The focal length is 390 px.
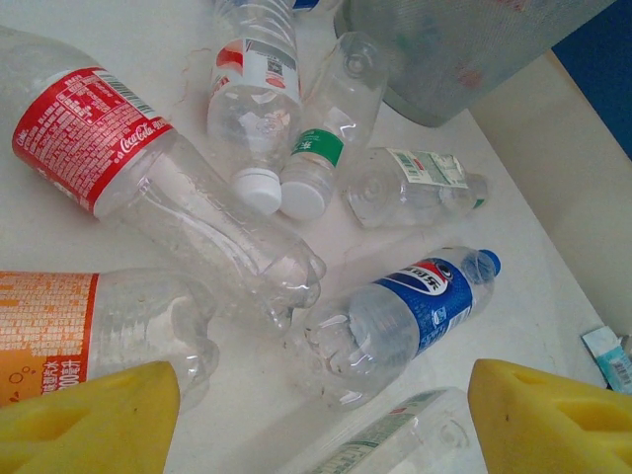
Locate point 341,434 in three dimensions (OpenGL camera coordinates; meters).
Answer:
(0.015, -0.122, -0.238)

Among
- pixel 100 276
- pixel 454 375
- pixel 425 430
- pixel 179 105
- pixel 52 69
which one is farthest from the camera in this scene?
pixel 454 375

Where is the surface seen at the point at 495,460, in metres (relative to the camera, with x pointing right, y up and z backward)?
(0.038, -0.048, -0.082)

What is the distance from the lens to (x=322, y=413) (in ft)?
0.780

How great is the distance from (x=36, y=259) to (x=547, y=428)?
0.712 ft

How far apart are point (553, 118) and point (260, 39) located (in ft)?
1.722

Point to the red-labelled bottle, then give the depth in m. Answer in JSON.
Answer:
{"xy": [158, 183], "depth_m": 0.188}

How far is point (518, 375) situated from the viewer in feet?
0.263

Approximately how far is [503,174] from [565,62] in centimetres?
19.0

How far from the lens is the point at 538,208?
2.097ft

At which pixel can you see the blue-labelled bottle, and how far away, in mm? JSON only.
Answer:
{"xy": [395, 316], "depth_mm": 233}

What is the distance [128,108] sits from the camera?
0.613 ft

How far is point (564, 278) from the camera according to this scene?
0.540 meters

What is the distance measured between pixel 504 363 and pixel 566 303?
51.2cm

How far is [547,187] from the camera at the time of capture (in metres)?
0.624

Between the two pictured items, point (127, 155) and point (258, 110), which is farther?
point (258, 110)

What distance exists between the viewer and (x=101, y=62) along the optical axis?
26.3cm

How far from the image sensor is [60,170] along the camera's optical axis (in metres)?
0.178

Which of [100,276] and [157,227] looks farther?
[157,227]
